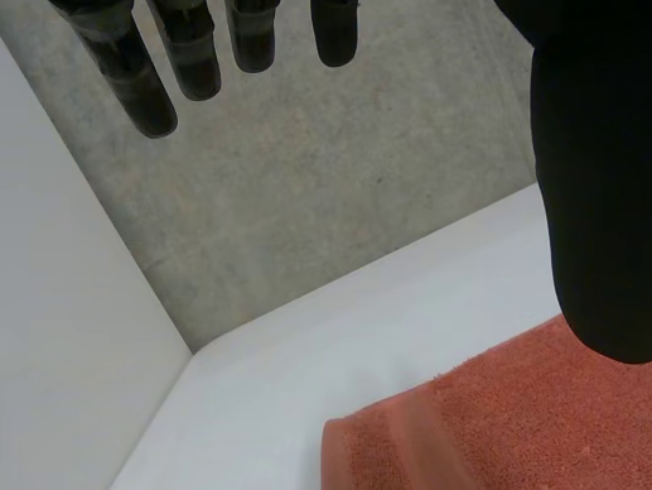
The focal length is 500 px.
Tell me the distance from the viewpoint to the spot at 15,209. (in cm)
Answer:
It's 51 cm away.
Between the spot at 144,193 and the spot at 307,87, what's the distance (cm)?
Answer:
It comes to 27 cm.
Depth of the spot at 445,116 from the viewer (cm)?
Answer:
The spot at 445,116 sits about 67 cm away.
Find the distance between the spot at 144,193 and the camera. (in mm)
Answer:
The depth is 696 mm.
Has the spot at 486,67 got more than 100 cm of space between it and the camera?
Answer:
No.
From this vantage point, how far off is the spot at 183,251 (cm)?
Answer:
Close to 71 cm.
